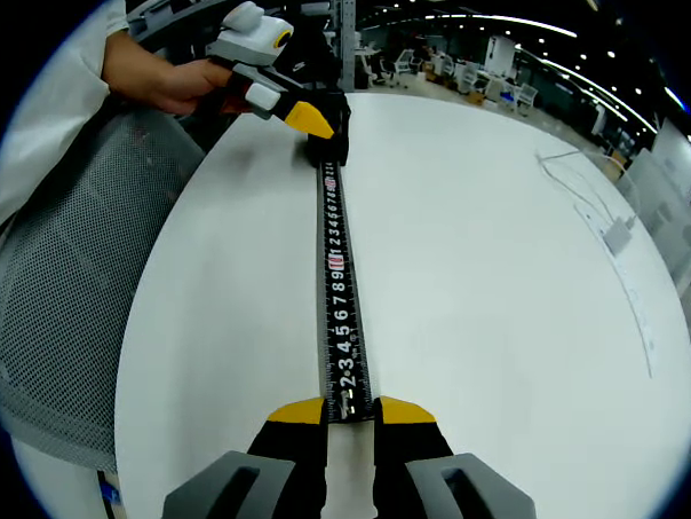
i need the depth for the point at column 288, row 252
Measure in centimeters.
18.2 cm

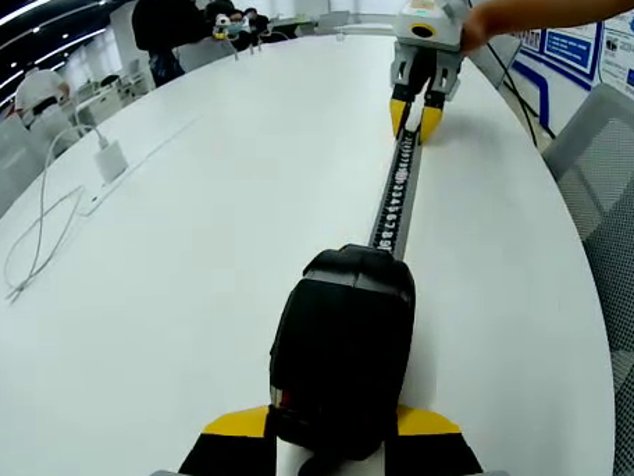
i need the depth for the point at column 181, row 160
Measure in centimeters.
37.1 cm

